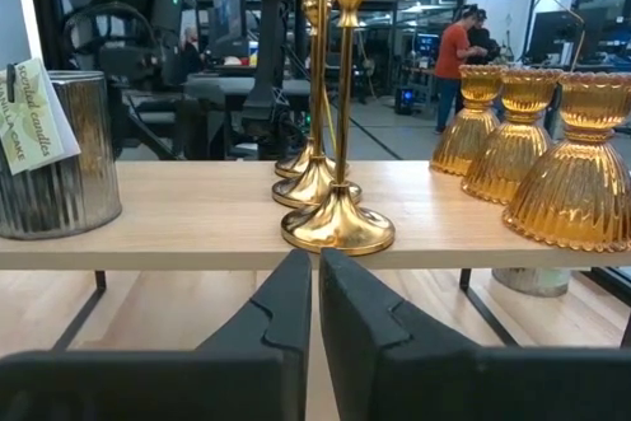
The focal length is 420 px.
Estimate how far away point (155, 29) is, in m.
0.49
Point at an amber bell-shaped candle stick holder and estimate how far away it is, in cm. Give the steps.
Location: (573, 206)
Opposite edges: (571, 247), (579, 73)
Apparent size = √((579 - 571)² + (247 - 73)²) = 174 px
Actual size ≈ 9.7 cm
Depth = focal length × actual size / apparent size = 420 × 9.7 / 174 = 23.4 cm
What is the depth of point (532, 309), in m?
0.42
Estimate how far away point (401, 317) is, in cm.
6.8
